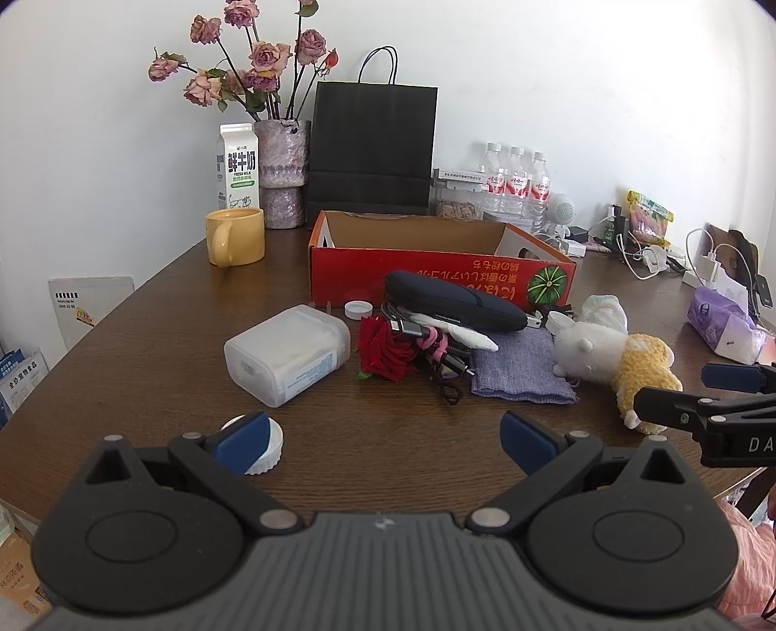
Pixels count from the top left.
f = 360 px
To set a cup at the far left of the pair in the image, next to which object should it go, the yellow mug or the dark pouch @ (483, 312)?
The yellow mug.

A shout from the camera bounces off each object. Which of the dark pouch or the yellow mug sends its echo back quicker?
The dark pouch.

In a mirror-image copy of this picture, where would the yellow mug be relative to the dark pouch: right or left?
Right.

If both were the same real size, which would look bigger in the photo: the dark pouch or the yellow mug?
The dark pouch.

